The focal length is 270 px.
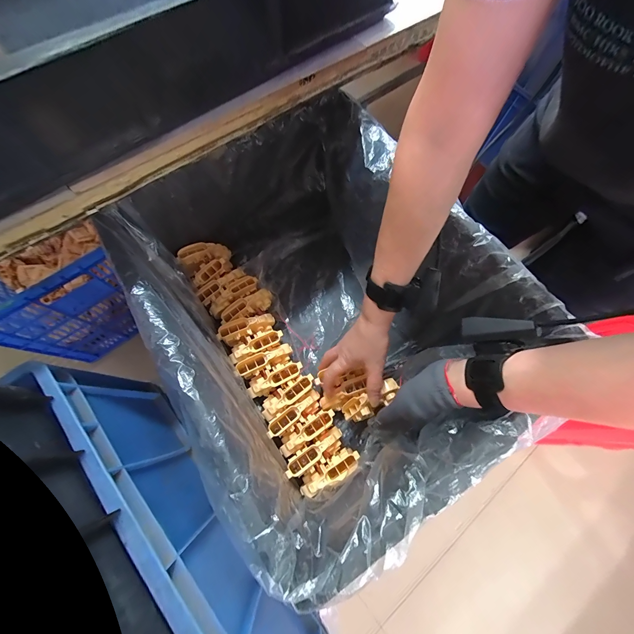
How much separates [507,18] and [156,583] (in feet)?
1.678

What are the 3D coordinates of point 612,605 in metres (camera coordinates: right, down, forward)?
(0.773, 0.755, 0.714)

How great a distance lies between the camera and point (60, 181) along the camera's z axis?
27.0 centimetres

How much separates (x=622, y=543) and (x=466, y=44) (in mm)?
1278

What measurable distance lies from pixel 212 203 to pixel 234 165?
78 mm

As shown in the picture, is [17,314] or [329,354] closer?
[329,354]

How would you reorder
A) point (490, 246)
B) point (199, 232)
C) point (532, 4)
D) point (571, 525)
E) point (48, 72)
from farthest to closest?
point (571, 525)
point (199, 232)
point (490, 246)
point (48, 72)
point (532, 4)

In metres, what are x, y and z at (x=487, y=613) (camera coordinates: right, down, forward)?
(0.461, 0.801, 0.736)

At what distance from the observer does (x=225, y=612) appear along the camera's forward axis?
0.325 meters

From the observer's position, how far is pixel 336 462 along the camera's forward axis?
0.412m

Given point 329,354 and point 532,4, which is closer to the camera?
point 532,4

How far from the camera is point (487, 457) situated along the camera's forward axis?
256mm

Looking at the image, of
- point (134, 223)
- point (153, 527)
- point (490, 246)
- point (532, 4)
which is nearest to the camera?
point (532, 4)

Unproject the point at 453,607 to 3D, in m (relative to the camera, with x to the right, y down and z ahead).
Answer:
(0.374, 0.793, 0.745)

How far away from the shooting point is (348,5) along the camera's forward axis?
13.02 inches

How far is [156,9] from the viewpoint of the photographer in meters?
0.220

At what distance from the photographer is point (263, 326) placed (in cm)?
50.2

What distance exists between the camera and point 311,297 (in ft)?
1.885

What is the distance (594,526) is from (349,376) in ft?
3.213

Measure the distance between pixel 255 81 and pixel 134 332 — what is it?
3.250 ft

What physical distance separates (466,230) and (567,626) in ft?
3.539

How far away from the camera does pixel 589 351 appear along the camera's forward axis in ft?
0.727
